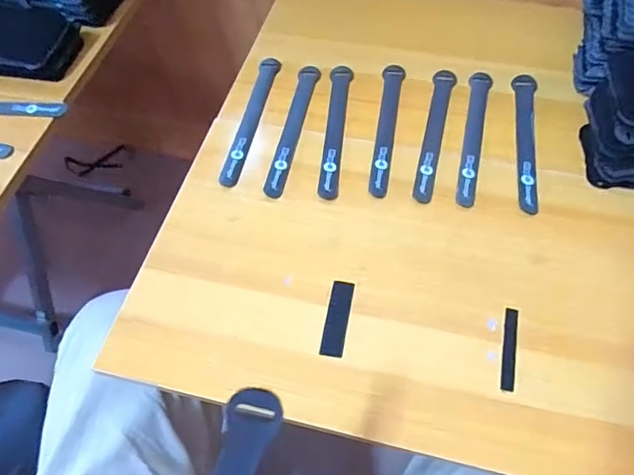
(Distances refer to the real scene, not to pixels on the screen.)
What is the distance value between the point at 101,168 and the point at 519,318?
3.953ft

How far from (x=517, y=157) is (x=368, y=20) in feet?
0.93

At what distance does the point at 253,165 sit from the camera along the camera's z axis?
1.635 ft

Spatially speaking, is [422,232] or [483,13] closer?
[422,232]

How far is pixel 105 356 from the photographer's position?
15.27 inches

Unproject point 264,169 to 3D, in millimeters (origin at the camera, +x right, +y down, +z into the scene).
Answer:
(-56, -73, 496)

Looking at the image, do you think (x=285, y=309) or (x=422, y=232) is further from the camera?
(x=422, y=232)

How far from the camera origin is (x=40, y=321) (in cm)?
87.8

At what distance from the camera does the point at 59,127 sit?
118.1cm

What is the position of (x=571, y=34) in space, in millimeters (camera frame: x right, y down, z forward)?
(314, -250, 577)

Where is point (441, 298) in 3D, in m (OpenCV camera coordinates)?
(0.111, 0.055, 0.416)

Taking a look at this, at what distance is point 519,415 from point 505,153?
26.6 centimetres

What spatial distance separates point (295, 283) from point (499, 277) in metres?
0.18

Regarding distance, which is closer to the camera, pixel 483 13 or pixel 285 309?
pixel 285 309

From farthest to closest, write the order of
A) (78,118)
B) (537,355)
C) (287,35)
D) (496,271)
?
1. (78,118)
2. (287,35)
3. (496,271)
4. (537,355)

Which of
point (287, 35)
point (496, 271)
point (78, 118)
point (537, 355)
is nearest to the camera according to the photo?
point (537, 355)

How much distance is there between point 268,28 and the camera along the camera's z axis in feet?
2.06

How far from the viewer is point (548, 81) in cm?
54.8

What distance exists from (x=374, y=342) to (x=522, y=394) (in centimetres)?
12.1

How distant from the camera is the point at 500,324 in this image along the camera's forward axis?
0.40 meters

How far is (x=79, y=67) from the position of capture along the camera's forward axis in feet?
1.98

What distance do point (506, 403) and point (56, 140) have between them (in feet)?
3.92

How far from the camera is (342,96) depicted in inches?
21.60
